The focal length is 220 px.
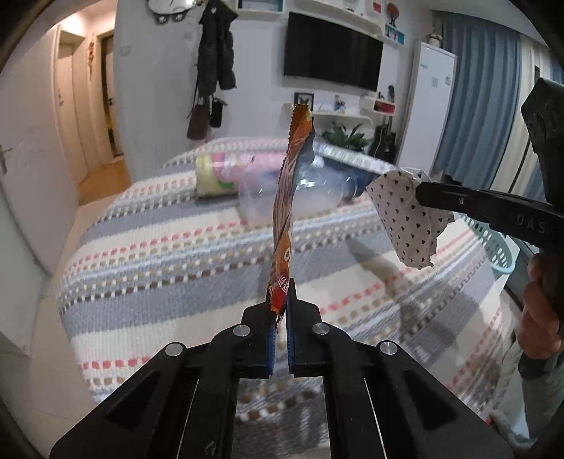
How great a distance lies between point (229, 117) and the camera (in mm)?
1551

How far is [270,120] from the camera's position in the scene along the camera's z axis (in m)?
1.71

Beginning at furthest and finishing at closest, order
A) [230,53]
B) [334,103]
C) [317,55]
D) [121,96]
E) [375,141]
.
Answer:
1. [375,141]
2. [334,103]
3. [317,55]
4. [121,96]
5. [230,53]

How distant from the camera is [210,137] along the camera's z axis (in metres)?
1.41

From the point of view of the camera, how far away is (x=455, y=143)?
1899mm

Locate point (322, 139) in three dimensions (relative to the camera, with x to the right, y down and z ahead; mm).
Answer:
(395, -911, 1966)

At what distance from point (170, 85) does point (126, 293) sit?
5.578ft

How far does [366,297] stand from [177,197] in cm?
25.5

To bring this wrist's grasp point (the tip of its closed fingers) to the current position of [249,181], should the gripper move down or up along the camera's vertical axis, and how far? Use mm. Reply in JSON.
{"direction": "up", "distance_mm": 89}

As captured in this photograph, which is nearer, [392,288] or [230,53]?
[392,288]

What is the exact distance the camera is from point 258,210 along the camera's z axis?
0.22 m

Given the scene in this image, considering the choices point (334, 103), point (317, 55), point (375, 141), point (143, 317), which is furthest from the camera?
point (375, 141)

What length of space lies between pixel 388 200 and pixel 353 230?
79 millimetres

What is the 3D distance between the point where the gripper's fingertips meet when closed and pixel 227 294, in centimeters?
6.2

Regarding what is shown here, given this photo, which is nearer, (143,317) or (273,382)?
(273,382)

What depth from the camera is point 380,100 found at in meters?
1.84

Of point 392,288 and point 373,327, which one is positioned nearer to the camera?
point 373,327

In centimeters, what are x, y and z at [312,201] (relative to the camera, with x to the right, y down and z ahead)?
(3.4, -3.6, 24.5)

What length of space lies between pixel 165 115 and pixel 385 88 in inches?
89.80

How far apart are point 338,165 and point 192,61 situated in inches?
63.25

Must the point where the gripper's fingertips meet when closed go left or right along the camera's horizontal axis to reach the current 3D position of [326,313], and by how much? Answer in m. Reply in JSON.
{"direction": "right", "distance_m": 0.037}

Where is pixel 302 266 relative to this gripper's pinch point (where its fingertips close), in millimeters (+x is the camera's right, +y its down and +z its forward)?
(20, -4, 72)

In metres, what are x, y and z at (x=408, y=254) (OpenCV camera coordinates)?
(0.120, 0.020, 0.182)

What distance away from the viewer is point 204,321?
149 millimetres

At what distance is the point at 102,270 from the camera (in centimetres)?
16.4

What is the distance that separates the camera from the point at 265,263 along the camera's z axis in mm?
200

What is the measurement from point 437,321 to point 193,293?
0.23 metres
